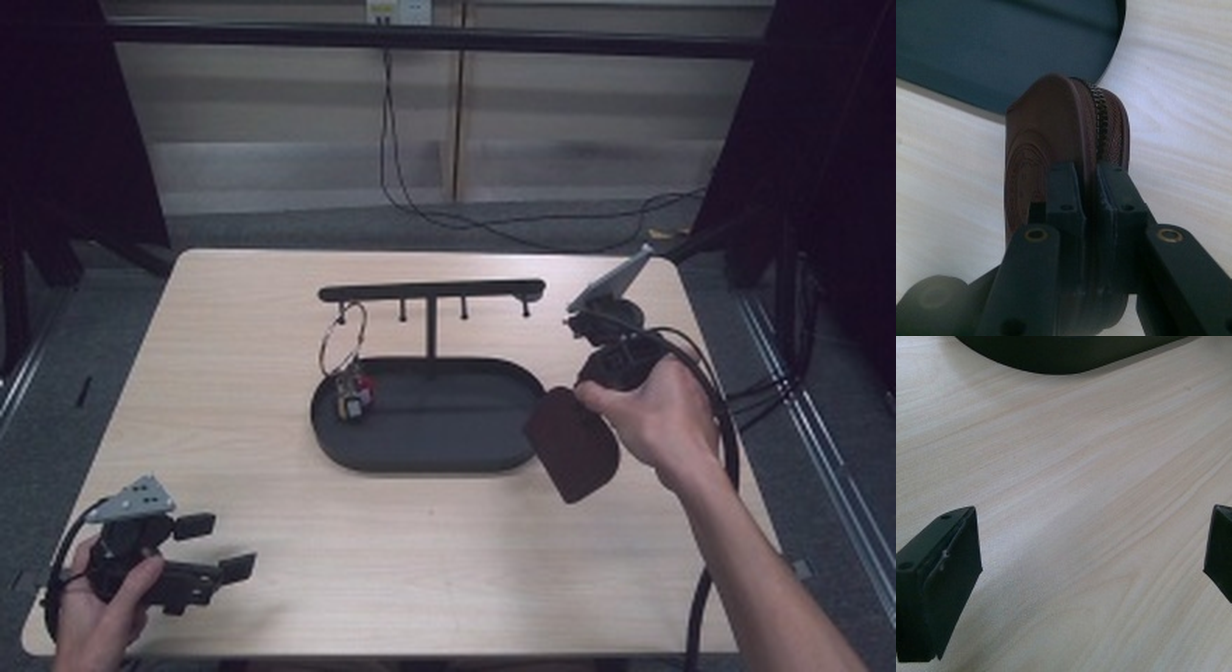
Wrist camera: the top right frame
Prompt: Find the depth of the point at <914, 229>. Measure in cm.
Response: About 26.5 centimeters

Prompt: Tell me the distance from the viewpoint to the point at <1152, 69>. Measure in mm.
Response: About 249 millimeters

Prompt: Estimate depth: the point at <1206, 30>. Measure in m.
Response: About 0.245 meters

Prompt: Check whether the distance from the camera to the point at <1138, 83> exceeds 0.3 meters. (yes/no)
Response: No

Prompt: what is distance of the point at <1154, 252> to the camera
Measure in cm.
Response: About 6.7 centimeters

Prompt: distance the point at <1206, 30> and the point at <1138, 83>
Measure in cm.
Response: About 6.7 centimeters

